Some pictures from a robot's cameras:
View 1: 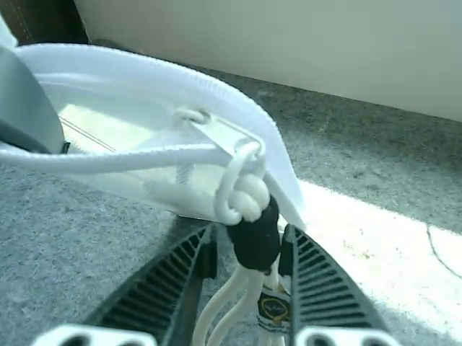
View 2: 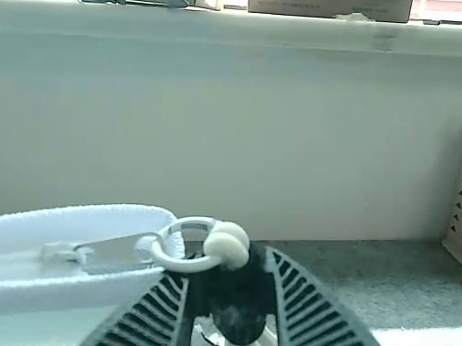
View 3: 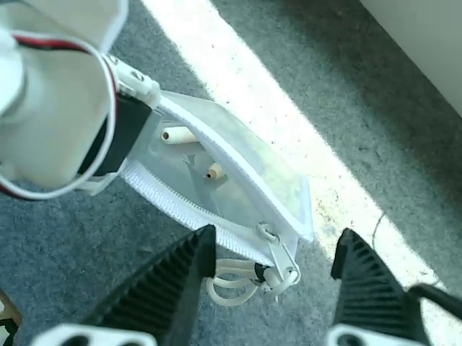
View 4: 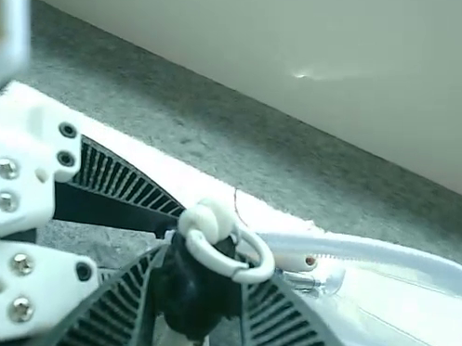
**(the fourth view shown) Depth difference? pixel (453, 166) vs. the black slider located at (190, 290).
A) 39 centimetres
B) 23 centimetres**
A) 39 centimetres

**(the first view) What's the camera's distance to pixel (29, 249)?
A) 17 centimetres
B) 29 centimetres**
B) 29 centimetres

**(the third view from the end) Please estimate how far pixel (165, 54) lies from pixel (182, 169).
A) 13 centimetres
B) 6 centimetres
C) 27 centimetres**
A) 13 centimetres

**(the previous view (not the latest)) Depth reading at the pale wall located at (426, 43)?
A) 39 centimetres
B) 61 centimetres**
A) 39 centimetres

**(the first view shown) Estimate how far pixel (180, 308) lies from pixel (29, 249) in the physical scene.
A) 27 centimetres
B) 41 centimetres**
A) 27 centimetres

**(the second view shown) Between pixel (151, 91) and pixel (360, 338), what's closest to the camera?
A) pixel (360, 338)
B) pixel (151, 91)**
A) pixel (360, 338)

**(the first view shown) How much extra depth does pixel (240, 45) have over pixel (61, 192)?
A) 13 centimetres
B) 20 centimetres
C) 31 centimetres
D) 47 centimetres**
A) 13 centimetres

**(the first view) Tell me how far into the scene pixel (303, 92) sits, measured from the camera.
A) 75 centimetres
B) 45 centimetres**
B) 45 centimetres

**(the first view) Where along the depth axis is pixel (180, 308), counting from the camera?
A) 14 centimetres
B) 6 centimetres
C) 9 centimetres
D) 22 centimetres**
C) 9 centimetres

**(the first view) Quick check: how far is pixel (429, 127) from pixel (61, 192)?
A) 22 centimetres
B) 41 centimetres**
B) 41 centimetres

